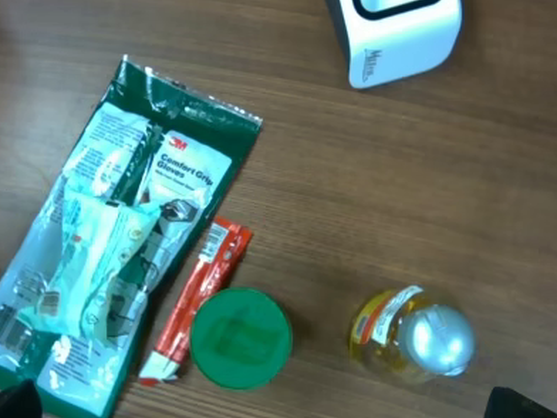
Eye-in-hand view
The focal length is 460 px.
Query: I'd like the distance from the camera to the green lid.
[1] 0.625 meters [2] 0.299 meters
Result: [2] 0.299 meters
Query: Judging by the image, how wide do you think the green lid is?
[1] 0.032 meters [2] 0.016 meters [3] 0.064 meters
Result: [3] 0.064 meters
Query: Depth to the yellow bottle, please.
[1] 0.213 meters [2] 0.104 meters [3] 0.148 meters
Result: [1] 0.213 meters
